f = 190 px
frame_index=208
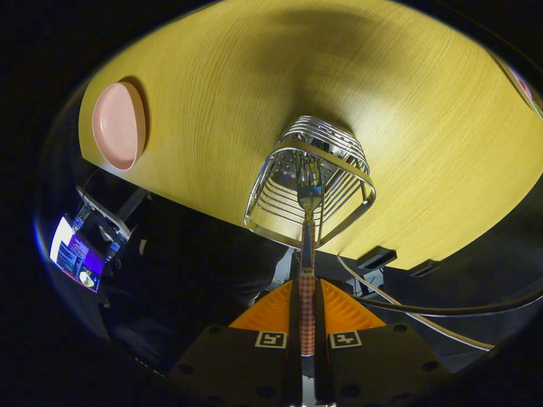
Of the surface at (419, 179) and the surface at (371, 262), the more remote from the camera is the surface at (371, 262).
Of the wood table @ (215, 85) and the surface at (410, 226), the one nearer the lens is the wood table @ (215, 85).
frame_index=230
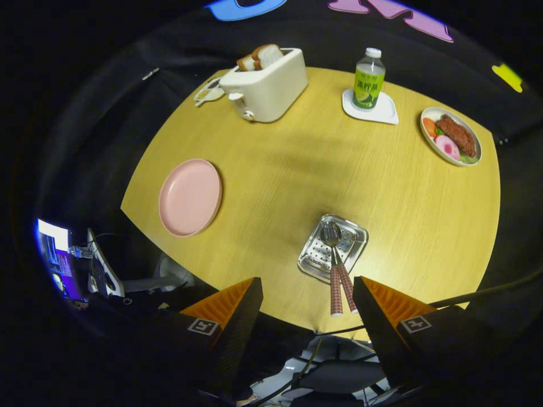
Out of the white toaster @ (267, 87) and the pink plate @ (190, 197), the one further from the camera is the pink plate.
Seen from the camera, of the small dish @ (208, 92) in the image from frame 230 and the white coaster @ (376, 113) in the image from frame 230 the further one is the small dish.
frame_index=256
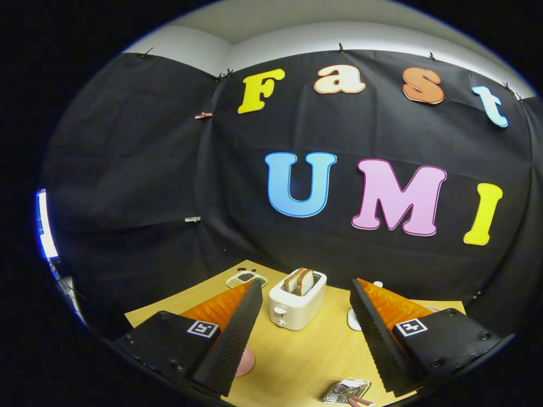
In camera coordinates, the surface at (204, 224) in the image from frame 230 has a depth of 393 mm.
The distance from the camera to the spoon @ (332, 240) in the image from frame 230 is 292 mm.
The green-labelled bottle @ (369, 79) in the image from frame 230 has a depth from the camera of 239 mm.
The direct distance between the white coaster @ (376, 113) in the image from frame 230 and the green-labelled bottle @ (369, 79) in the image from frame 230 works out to 120 mm.
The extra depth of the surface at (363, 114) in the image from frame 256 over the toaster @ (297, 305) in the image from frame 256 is 145 mm.
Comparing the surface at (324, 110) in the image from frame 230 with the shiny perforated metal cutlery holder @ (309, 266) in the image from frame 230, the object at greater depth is the surface at (324, 110) in the image from frame 230.
